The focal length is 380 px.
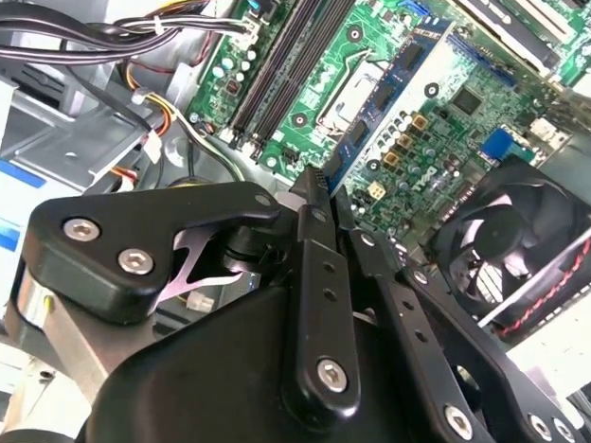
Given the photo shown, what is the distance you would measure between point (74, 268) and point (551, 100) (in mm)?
296

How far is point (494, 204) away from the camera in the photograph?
0.262 metres

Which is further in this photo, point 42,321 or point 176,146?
point 176,146

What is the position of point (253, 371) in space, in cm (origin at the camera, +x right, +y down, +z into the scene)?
(-0.7, 2.6, 6.6)

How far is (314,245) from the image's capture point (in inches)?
3.93

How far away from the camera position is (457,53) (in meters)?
0.278

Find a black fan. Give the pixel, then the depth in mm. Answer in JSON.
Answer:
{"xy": [520, 248], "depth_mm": 226}

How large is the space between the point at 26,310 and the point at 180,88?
0.824 ft

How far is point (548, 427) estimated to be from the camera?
3.18 inches

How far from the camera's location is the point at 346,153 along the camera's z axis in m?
0.159

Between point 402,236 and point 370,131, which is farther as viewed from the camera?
point 402,236

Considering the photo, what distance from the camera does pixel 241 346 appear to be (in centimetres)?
7.0

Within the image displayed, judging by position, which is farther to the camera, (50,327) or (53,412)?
(53,412)

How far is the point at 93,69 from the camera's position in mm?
234

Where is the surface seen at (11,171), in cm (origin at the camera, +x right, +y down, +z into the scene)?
(-12.4, -2.2, 16.1)

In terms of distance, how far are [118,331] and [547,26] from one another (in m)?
0.322

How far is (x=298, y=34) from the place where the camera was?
0.872ft

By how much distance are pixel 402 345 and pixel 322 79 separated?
24.5cm
